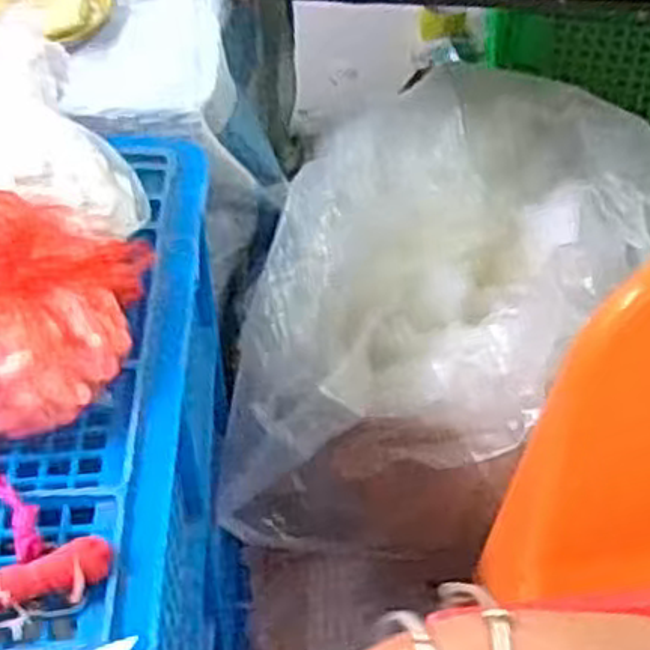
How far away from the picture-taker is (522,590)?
2.325 feet

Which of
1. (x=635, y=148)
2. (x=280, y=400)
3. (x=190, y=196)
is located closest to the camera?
(x=190, y=196)

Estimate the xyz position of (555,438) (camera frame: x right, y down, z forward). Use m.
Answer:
(0.150, 0.074, 0.655)

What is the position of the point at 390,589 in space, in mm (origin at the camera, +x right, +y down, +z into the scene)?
(71, 287, 1096)

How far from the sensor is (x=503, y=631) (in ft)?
1.04

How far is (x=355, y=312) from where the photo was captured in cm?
89.1

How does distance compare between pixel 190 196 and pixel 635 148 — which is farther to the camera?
pixel 635 148

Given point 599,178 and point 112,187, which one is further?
point 599,178

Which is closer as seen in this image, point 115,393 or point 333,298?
point 115,393

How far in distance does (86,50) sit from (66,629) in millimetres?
509

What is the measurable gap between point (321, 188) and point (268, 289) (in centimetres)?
10.2

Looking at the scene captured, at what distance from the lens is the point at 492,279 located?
1102mm

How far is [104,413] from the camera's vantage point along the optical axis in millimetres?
602

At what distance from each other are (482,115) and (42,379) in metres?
0.67

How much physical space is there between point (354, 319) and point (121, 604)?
42.0 cm

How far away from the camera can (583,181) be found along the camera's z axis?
3.384 ft

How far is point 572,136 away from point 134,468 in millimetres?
665

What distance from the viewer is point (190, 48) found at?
85.1 centimetres

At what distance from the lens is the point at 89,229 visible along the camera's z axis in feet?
2.08

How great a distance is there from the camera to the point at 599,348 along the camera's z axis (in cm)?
62.1

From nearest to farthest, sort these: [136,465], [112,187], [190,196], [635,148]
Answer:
[136,465], [112,187], [190,196], [635,148]

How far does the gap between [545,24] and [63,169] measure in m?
0.75

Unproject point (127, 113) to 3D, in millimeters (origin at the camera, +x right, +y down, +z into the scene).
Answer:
(-150, -161, 805)
